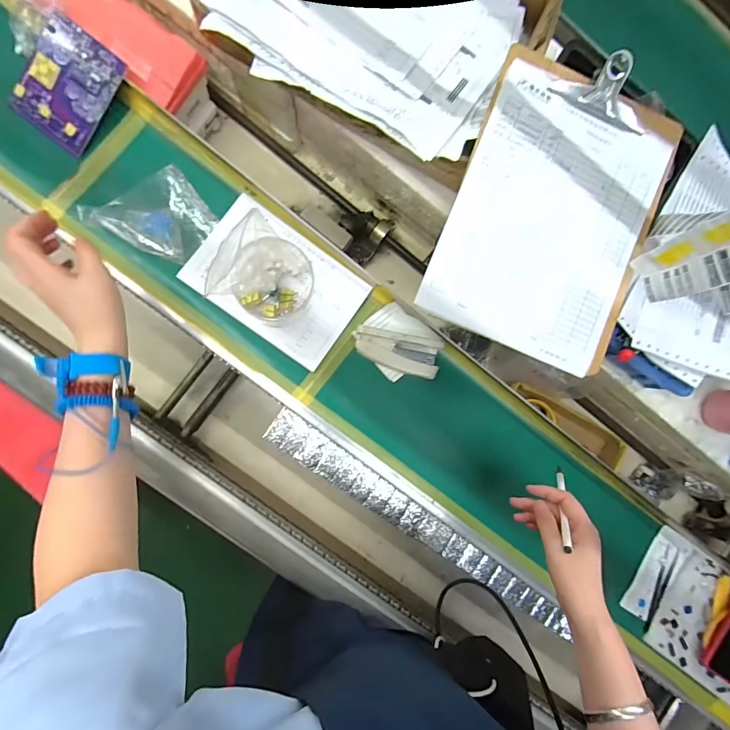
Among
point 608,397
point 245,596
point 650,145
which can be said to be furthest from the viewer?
point 245,596

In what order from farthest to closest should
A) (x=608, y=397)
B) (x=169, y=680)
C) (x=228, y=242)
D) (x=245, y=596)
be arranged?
(x=245, y=596), (x=608, y=397), (x=228, y=242), (x=169, y=680)

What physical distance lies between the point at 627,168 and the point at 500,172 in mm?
152

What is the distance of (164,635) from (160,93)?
580 mm

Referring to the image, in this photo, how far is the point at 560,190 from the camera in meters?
0.420

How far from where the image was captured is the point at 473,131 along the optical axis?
42.5cm

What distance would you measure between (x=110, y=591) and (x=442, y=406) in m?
0.419

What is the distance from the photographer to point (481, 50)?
1.516 feet

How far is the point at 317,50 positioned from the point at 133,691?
1.827 feet

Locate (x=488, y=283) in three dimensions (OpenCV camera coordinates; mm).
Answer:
(133, -87, 411)

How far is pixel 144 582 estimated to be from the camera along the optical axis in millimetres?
269

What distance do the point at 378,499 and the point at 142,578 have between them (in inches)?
15.51

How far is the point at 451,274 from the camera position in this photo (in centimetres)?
40.5

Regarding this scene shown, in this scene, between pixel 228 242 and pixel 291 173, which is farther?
pixel 291 173

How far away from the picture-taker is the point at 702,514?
690mm

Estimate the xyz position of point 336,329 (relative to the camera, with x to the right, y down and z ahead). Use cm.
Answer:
(-3.8, -4.6, 50.6)

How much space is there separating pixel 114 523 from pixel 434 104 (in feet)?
1.735

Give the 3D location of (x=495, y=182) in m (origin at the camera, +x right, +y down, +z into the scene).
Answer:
(0.140, -0.195, 0.412)

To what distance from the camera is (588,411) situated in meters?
0.677

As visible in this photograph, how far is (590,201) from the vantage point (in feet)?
1.394

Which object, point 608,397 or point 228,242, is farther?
point 608,397

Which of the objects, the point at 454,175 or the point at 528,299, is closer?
the point at 528,299

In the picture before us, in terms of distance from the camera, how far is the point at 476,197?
1.340 feet
